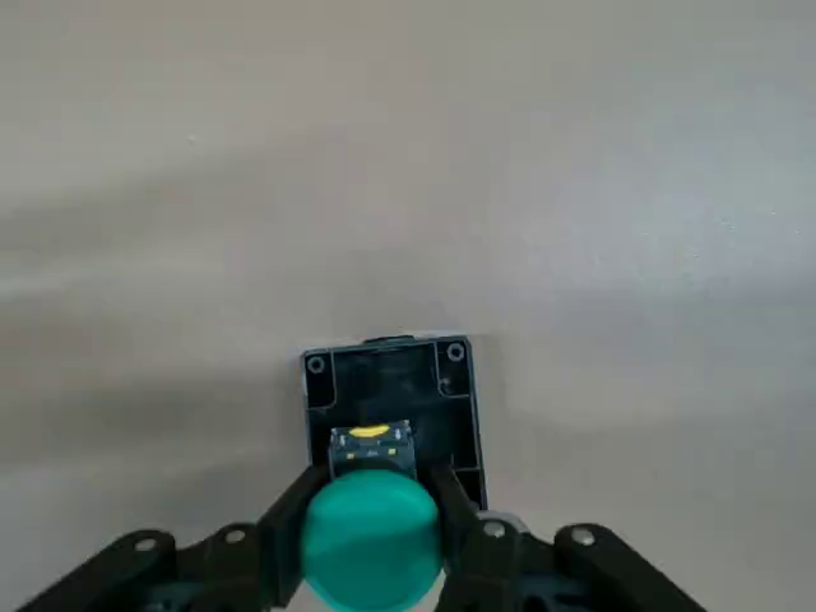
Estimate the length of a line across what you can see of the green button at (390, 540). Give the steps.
Physical span ≈ 3.6 cm
Opposite edges: (301, 540), (439, 540)
Span in the image = 439 - 301 = 138 px
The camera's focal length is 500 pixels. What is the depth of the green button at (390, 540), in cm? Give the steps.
Distance = focal length · physical span / span in the image = 500 · 3.6 / 138 = 13.0 cm
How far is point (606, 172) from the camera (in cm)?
22.5
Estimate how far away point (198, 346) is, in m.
0.239
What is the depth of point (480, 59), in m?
0.232
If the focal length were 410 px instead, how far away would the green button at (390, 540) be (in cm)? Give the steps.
Distance = focal length · physical span / span in the image = 410 · 3.6 / 138 = 10.7 cm
